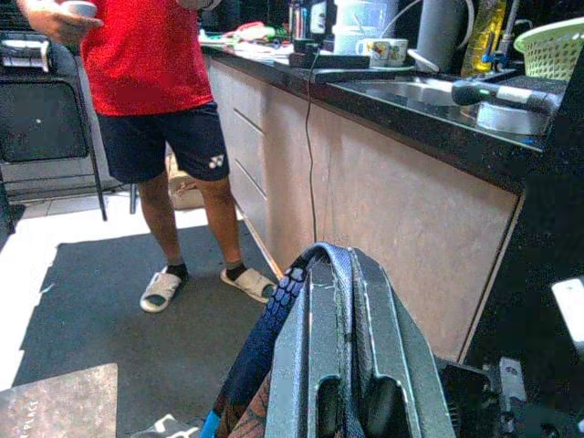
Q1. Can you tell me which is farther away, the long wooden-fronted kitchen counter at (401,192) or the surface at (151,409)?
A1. surface at (151,409)

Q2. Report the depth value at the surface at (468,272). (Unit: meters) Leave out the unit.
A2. 0.574

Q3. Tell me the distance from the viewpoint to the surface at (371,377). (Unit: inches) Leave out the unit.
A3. 2.6

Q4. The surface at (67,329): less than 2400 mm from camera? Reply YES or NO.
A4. YES

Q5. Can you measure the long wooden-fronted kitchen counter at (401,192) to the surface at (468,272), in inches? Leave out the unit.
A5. 7.6

